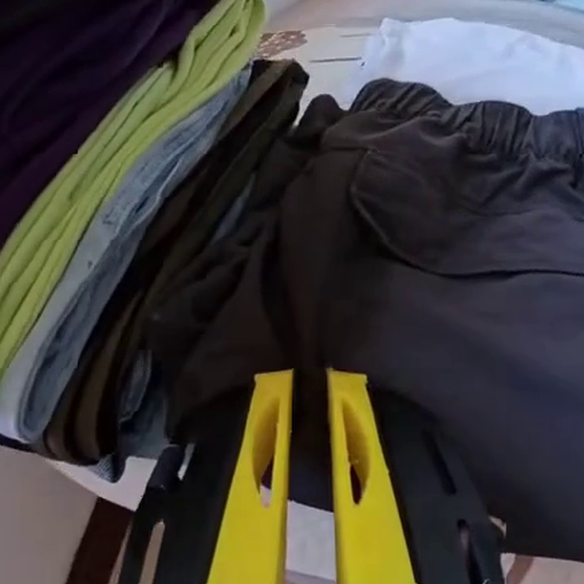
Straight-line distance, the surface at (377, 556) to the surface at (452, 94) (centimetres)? That's roughly 37.9cm.
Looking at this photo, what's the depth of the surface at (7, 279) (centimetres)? 14.9cm.
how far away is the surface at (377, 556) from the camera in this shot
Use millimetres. Around 59mm.
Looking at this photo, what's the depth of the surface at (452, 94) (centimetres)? Depth: 32.0cm.
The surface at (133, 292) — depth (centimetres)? Depth: 21.7cm.
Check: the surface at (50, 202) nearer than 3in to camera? no
